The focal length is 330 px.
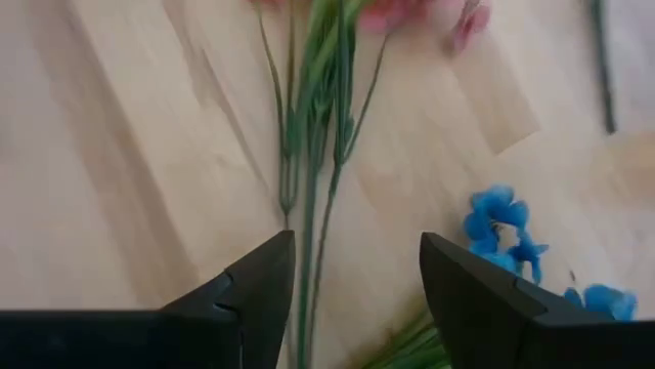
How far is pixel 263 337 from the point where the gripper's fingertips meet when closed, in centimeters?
4.8

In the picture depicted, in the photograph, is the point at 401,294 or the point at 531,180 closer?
the point at 401,294

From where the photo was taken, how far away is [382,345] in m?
0.17

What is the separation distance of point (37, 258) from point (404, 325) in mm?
173

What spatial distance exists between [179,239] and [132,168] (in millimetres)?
40

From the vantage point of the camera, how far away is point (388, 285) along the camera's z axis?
0.18 meters

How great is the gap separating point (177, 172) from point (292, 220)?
6.0 cm

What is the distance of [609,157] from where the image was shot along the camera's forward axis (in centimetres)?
24.0

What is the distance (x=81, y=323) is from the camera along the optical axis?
3.4 centimetres

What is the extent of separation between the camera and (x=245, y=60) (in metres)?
0.18

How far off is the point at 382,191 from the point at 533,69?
154 millimetres

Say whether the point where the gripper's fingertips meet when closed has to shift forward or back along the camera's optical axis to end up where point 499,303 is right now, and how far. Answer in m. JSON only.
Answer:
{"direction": "back", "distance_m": 0.045}

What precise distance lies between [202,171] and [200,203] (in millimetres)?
16

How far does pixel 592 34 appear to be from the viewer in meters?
0.26

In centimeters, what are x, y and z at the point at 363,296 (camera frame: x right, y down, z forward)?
(1.8, 5.8, 17.3)

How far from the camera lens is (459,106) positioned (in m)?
0.21

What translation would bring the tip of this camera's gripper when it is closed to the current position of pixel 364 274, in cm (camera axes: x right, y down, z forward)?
(0.8, 2.8, 6.6)

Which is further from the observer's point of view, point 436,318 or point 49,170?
point 49,170

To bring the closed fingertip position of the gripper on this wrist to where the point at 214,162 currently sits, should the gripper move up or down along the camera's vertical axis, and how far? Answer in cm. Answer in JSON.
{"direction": "up", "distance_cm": 3.0}

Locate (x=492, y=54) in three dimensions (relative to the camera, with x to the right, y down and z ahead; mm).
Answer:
(113, -91, 227)

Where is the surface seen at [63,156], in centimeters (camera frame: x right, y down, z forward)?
(-11.9, -1.3, 14.7)

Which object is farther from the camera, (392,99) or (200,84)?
(392,99)

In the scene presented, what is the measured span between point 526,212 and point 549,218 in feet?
0.16

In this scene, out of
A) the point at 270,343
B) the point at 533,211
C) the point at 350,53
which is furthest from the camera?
the point at 533,211

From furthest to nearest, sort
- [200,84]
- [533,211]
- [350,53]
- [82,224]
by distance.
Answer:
[533,211] > [350,53] > [200,84] > [82,224]

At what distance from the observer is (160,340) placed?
0.04 meters

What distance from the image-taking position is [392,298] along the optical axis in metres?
0.18
